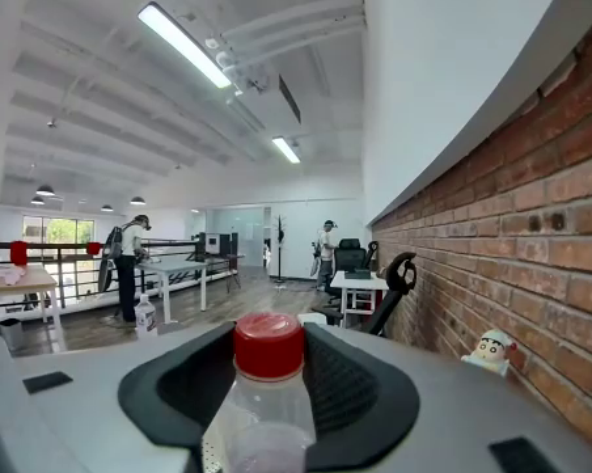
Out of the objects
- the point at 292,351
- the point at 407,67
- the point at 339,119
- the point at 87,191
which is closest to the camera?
the point at 292,351

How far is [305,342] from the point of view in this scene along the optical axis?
97 millimetres

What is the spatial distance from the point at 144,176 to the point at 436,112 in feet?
23.269

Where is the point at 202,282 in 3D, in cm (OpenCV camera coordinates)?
(-145.1, 73.6, 285.3)

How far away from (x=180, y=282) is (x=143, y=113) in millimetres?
3859

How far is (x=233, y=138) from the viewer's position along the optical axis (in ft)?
13.443

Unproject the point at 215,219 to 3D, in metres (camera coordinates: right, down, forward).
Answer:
(-2.432, -0.508, 5.655)

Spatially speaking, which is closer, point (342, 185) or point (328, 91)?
point (328, 91)

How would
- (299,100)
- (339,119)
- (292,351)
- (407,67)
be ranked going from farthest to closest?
1. (339,119)
2. (299,100)
3. (407,67)
4. (292,351)

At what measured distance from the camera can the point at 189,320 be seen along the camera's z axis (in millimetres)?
2446

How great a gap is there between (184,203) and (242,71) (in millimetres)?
5173

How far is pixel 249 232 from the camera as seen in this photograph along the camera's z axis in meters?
5.509

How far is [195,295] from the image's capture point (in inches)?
140.10

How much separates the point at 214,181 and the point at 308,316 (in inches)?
199.78

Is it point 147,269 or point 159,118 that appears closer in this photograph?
point 147,269

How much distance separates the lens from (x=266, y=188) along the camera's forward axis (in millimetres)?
5370

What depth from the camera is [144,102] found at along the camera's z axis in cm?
258.4

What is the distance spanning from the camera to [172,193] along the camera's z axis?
5766mm

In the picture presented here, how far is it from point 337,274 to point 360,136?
283.9 centimetres

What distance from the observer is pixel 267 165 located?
5371mm

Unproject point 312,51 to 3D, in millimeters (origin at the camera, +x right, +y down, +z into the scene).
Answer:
(254, -2127, 1784)

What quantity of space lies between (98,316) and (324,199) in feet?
16.723
